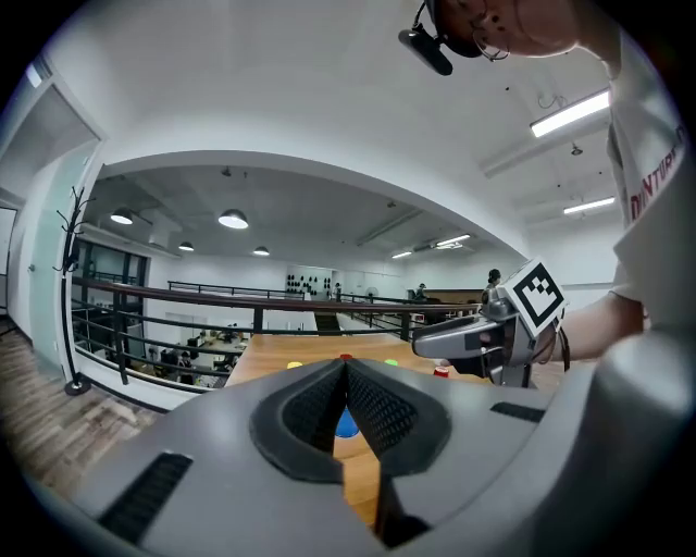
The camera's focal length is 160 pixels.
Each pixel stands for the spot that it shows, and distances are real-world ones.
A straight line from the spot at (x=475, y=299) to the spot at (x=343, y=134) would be 5.35 m long.
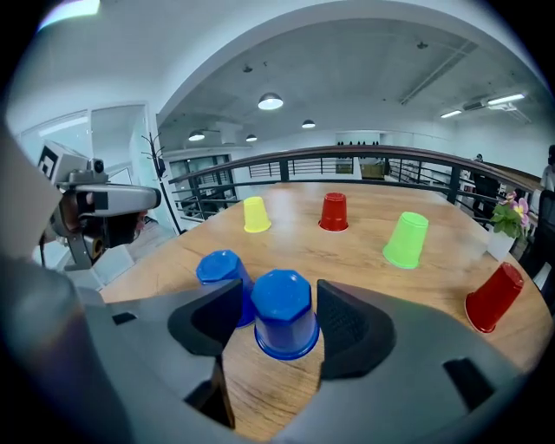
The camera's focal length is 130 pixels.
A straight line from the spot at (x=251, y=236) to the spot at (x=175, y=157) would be 5.81 m long.
